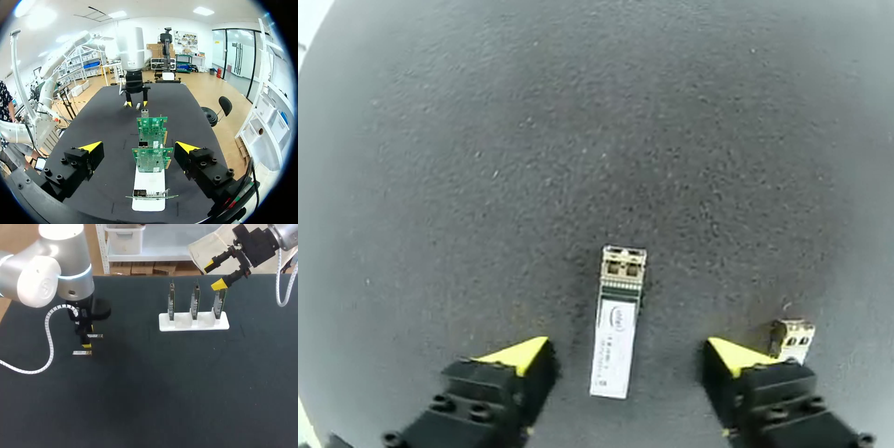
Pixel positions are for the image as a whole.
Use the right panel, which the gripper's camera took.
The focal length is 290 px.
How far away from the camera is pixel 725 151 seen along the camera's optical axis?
9.8cm

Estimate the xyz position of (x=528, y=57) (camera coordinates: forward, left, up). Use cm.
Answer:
(10.7, 3.0, 7.0)

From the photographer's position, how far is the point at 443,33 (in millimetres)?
113

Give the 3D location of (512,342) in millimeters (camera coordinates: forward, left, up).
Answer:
(105, 34, -46)

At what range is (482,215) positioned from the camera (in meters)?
0.107

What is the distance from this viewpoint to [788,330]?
0.087 metres

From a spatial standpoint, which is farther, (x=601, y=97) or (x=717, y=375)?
(x=601, y=97)

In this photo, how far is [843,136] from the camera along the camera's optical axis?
9.2 centimetres

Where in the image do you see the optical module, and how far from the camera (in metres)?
(615,323), 0.094 metres

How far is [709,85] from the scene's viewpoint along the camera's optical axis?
9.9cm

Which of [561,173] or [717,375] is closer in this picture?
[717,375]

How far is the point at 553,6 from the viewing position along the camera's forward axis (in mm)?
107

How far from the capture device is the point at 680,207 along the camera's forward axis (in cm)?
10.0

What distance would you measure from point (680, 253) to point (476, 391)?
0.264 feet

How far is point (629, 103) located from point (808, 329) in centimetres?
11.2

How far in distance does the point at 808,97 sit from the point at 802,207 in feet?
0.167

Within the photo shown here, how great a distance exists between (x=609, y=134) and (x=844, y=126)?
109 millimetres
